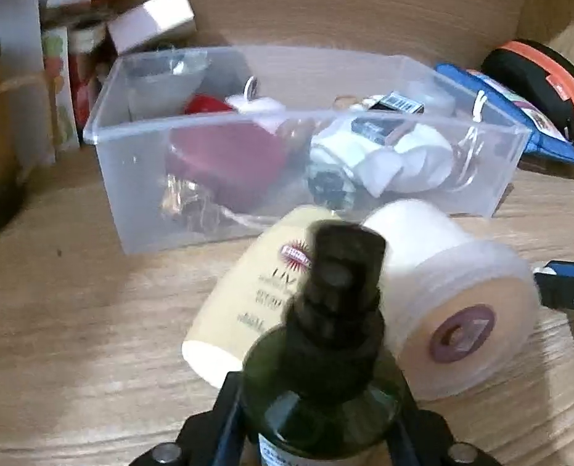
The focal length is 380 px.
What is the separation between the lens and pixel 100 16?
24.1 cm

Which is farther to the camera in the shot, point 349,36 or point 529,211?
point 349,36

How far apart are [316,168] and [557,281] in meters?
0.15

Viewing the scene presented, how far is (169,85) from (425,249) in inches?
9.87

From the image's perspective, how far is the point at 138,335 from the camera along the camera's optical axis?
0.15 metres

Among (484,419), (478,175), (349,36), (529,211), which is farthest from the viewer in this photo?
(349,36)

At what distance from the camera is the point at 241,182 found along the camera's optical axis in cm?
18.2

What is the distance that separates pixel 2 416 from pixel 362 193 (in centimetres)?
21.3

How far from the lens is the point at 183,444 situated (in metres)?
0.07

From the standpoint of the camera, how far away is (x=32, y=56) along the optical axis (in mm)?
211

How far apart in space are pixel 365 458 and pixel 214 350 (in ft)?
0.20

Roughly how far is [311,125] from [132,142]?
8.0 centimetres

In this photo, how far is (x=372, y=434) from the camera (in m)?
0.07

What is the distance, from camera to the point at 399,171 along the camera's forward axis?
0.21 meters

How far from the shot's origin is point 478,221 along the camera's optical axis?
25.1 centimetres

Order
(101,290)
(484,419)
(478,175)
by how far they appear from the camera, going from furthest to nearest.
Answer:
(478,175) > (101,290) > (484,419)

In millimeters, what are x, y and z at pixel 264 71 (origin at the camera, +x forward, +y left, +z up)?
(298, 21, 137)

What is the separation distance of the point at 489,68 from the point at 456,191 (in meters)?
0.29

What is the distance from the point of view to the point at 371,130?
18.3 cm

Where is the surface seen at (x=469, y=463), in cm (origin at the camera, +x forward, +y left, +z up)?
(6.0, -3.7, -4.6)

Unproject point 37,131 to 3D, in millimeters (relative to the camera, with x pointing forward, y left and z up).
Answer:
(245, 196, 87)
